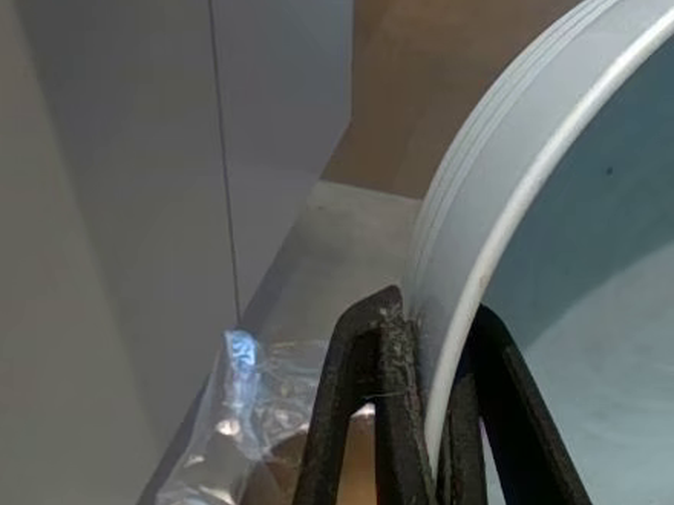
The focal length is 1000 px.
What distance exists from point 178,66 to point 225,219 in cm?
17.5

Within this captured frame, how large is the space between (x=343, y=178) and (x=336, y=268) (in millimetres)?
168

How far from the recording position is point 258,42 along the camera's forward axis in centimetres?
82.6

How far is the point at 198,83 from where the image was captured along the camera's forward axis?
73.5 cm

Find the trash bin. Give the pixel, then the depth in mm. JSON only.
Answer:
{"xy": [241, 501], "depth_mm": 557}

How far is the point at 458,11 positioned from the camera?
1.567 m

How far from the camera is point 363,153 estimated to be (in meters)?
1.280

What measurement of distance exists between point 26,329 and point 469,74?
3.212 ft

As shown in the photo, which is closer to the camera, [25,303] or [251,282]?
[25,303]

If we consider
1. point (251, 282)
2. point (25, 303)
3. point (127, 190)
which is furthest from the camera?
point (251, 282)

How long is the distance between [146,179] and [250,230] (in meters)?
0.224

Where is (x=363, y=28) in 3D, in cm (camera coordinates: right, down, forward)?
(3.9, -32.6, 152.4)

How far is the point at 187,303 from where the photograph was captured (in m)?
0.793

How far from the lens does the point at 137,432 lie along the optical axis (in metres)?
0.750

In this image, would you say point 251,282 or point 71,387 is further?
point 251,282

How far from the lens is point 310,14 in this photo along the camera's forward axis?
3.074 ft

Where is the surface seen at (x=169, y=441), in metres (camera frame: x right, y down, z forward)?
(-0.140, 0.158, 0.821)

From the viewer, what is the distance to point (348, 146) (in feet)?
4.255
